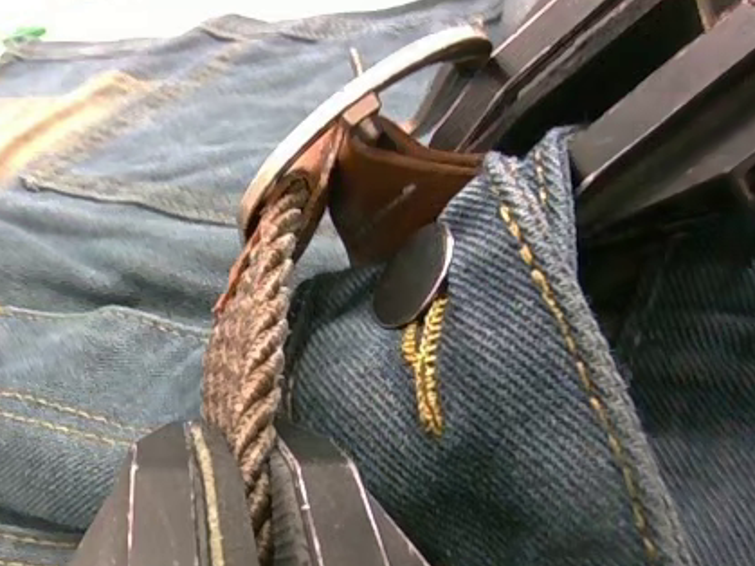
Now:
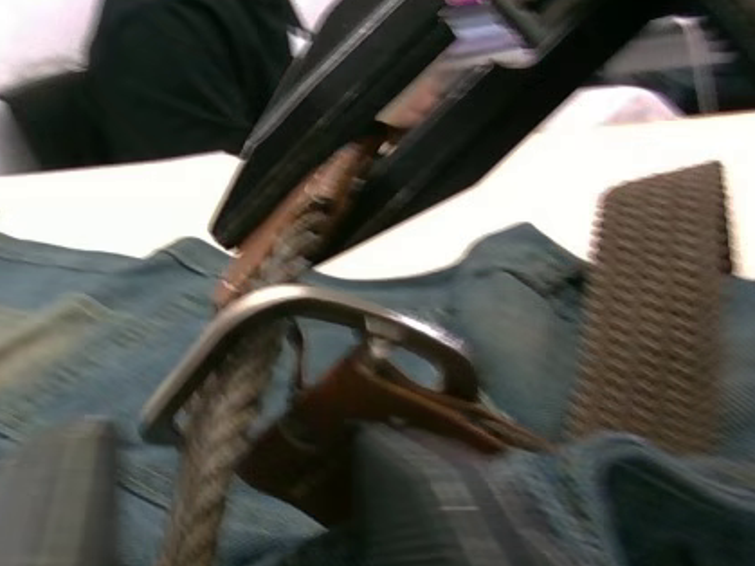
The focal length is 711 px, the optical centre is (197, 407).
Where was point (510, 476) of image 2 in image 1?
on the gripper
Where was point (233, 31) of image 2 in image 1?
out of view
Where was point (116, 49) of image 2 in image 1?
out of view
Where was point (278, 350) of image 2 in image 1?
moved
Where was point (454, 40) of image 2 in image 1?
out of view
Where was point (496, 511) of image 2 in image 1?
on the gripper
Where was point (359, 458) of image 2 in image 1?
on the gripper
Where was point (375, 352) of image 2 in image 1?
on the gripper
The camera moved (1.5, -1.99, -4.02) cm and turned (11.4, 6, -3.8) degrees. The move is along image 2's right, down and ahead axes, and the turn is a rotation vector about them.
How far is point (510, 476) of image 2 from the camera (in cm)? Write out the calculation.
In image 1: it moves with the camera, so can't triangulate
Estimated depth ≈ 8.1 cm
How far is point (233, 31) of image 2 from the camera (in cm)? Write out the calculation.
In image 1: out of view, so can't triangulate
Estimated depth ≈ 84.3 cm
